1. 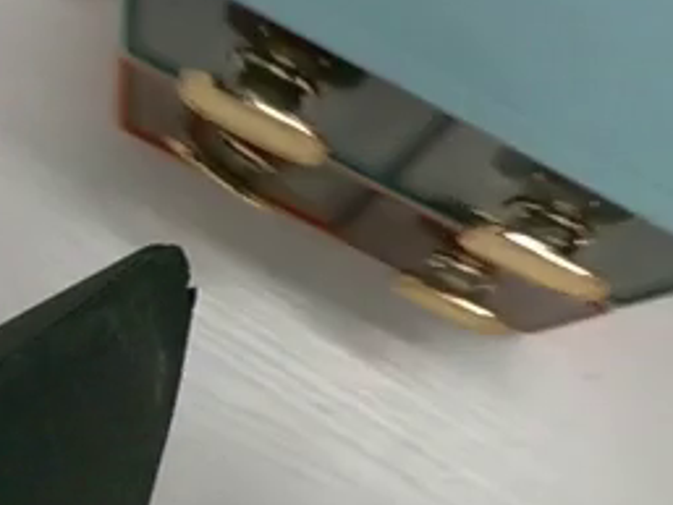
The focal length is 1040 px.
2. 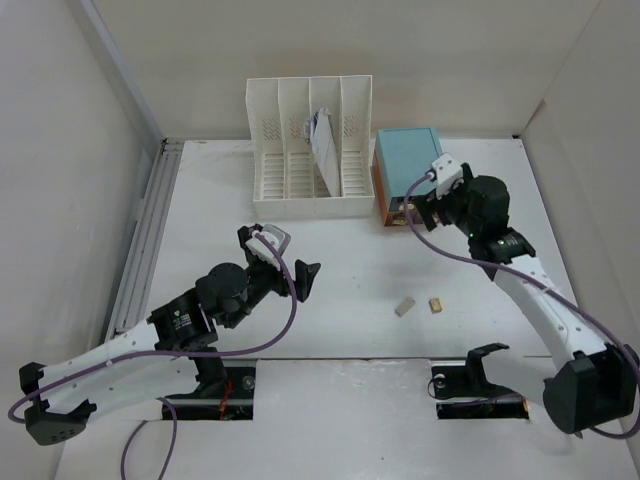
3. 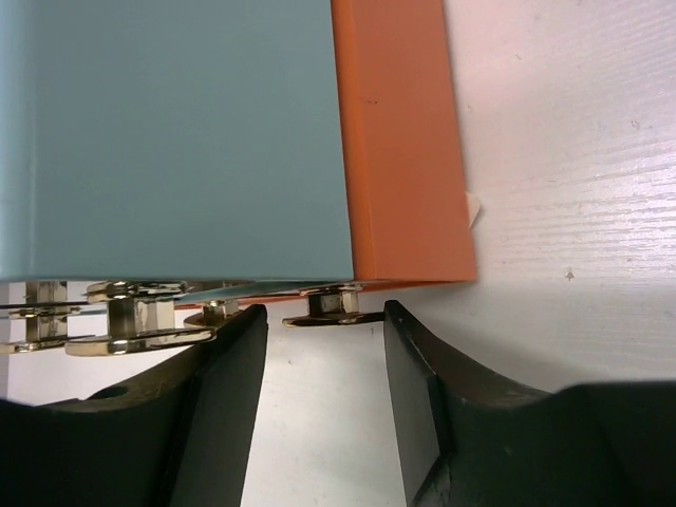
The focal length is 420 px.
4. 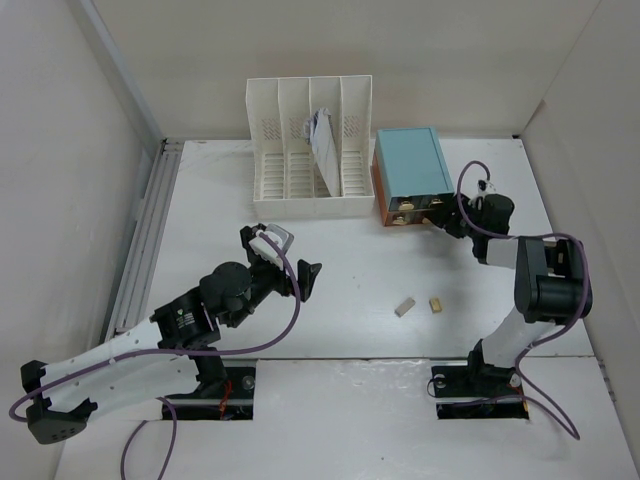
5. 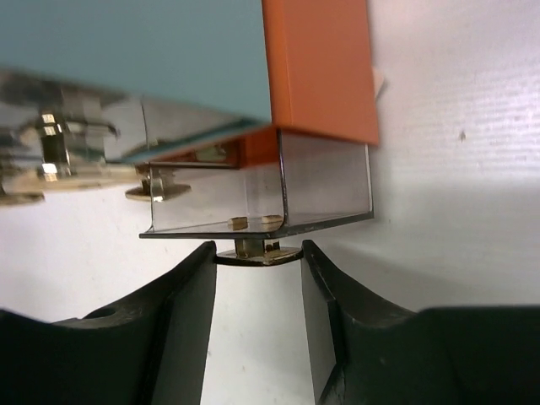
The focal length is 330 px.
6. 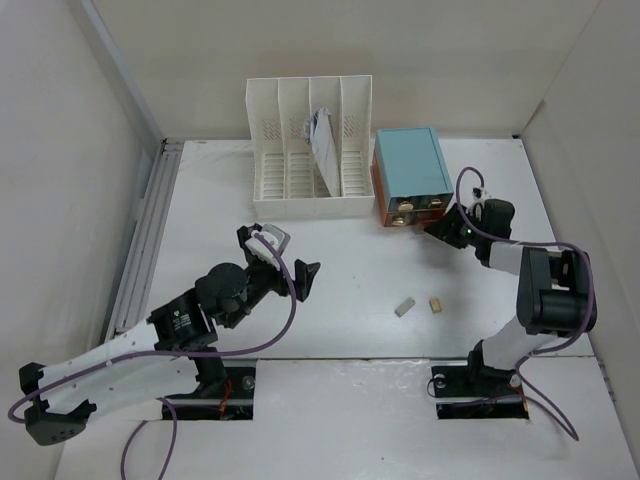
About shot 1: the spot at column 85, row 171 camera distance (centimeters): 36
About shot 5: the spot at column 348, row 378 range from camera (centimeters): 6
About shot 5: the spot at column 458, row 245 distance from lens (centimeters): 13
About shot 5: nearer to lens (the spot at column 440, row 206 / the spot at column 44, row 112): spot at column 44, row 112
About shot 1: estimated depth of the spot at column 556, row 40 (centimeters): 24
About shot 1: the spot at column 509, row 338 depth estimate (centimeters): 38
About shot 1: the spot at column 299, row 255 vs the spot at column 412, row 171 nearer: spot at column 412, row 171
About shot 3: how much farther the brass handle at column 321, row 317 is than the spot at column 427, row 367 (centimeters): 6
